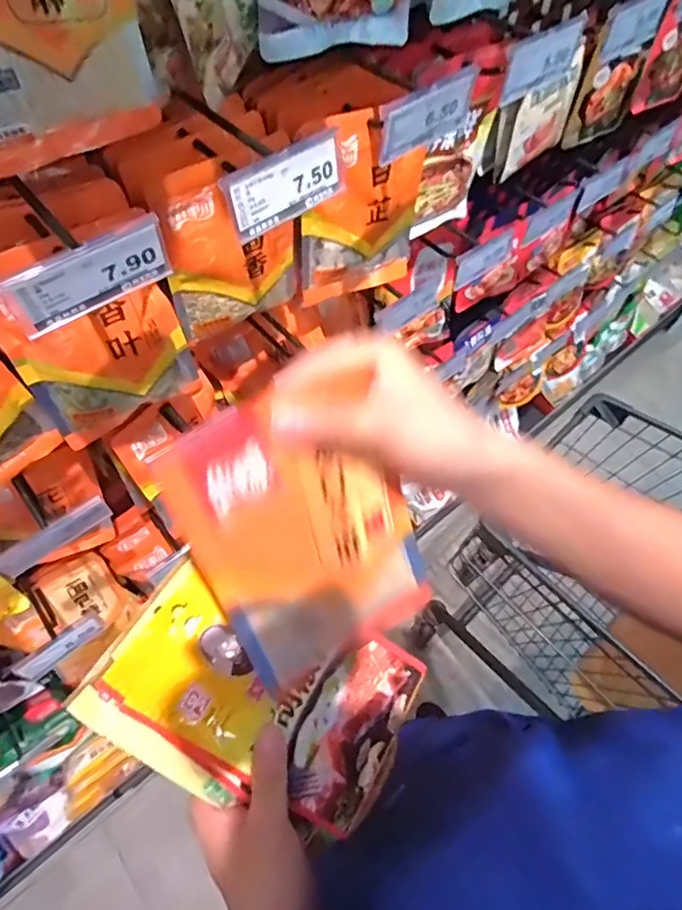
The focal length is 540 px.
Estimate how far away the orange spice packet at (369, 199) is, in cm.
54.7
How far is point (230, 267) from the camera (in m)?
0.49
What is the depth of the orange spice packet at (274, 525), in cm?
31.8
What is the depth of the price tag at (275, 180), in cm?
37.7
